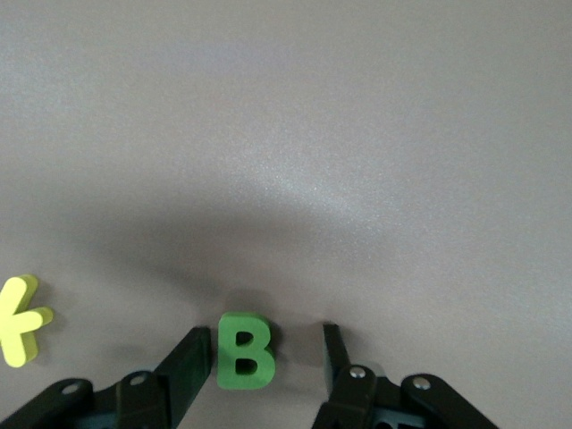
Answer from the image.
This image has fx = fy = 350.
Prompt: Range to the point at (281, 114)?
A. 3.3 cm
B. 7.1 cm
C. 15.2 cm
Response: C

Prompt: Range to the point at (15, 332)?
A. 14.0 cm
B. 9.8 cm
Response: A

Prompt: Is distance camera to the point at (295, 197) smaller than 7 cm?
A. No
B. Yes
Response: A

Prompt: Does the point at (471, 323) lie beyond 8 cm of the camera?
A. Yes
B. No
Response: A

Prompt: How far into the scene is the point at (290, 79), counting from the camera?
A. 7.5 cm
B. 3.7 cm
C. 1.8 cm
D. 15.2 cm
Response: D

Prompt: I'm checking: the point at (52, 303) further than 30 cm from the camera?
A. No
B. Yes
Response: A

